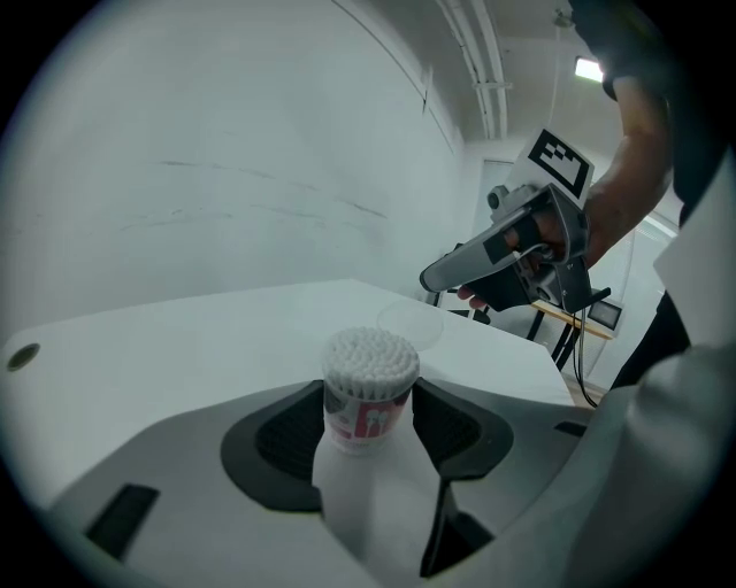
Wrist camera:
Based on this photo, what's the distance between the cotton swab container @ <369, 380> and the point at <519, 312>? Roughly is fine.
2409 mm

Give me the range from the camera to the cotton swab container @ <369, 380>. Roughly is fine.
67 mm

Find how much deeper the point at <519, 312> is than the point at <222, 331> in this image. Roughly is fine.
1471 mm

How far off is the point at <296, 156> from whoever took this picture? Roughly is fine.
487 mm

